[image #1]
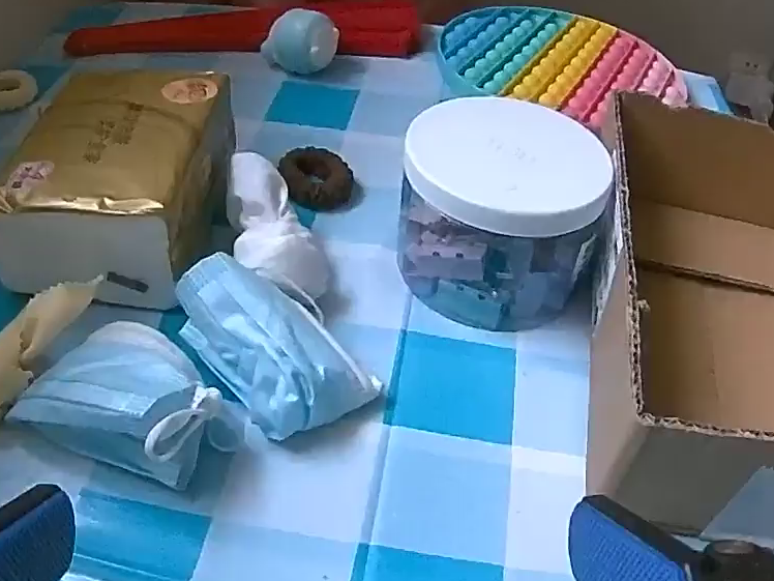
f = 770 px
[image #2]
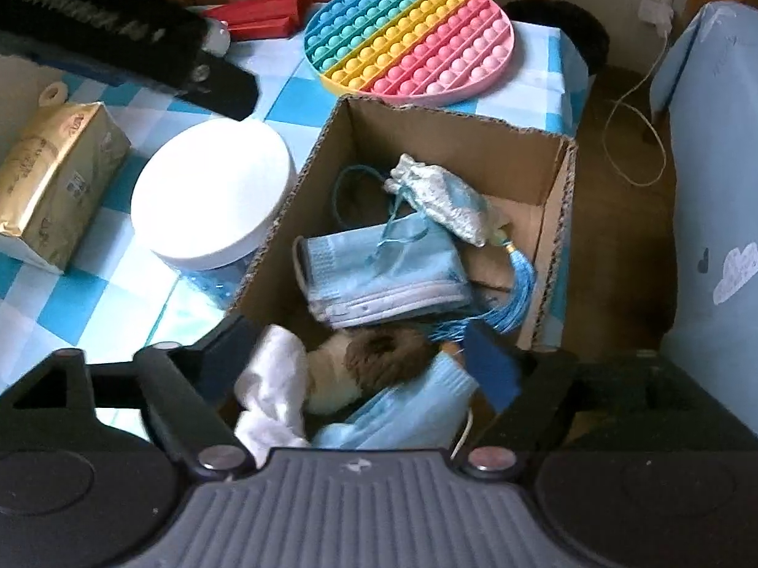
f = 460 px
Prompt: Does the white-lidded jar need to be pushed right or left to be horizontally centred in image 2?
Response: right

